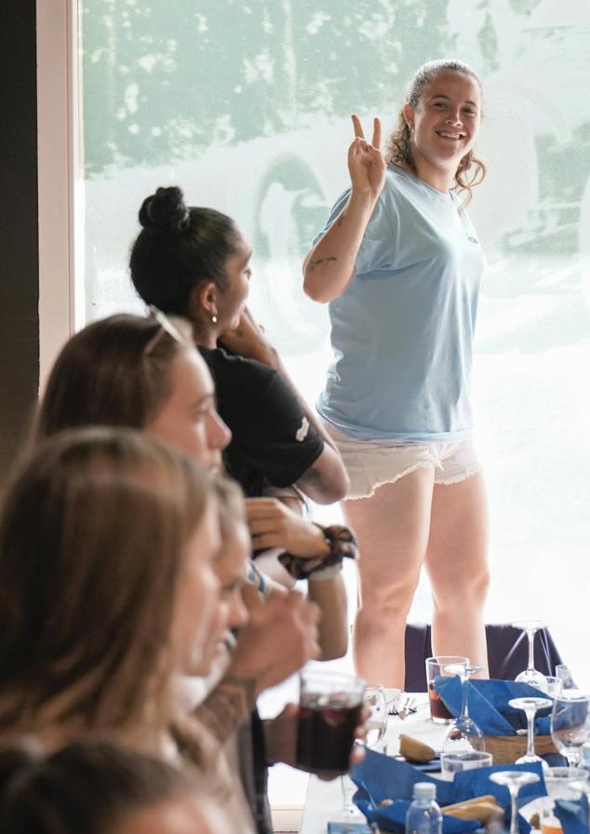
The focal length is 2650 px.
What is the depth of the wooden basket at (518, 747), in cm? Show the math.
Endpoints: (484, 750), (555, 747)
True size ≈ 9.0 cm
Apparent size = √((555 - 484)² + (750 - 747)²) = 71 px
Distance = focal length × true size / apparent size = 2650 × 9.0 / 71 = 335.9 cm
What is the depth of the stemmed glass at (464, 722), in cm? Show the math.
Endpoints: (459, 663), (460, 750)
True size ≈ 11.2 cm
Apparent size = √((460 - 459)² + (750 - 663)²) = 87 px
Distance = focal length × true size / apparent size = 2650 × 11.2 / 87 = 341.1 cm
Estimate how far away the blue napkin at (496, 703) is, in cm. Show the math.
Endpoints: (443, 703), (550, 709)
True size ≈ 14.0 cm
Apparent size = √((550 - 443)² + (709 - 703)²) = 107 px
Distance = focal length × true size / apparent size = 2650 × 14.0 / 107 = 346.7 cm
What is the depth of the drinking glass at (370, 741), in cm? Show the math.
Endpoints: (382, 689), (346, 821)
True size ≈ 17.3 cm
Apparent size = √((382 - 346)² + (821 - 689)²) = 137 px
Distance = focal length × true size / apparent size = 2650 × 17.3 / 137 = 334.6 cm
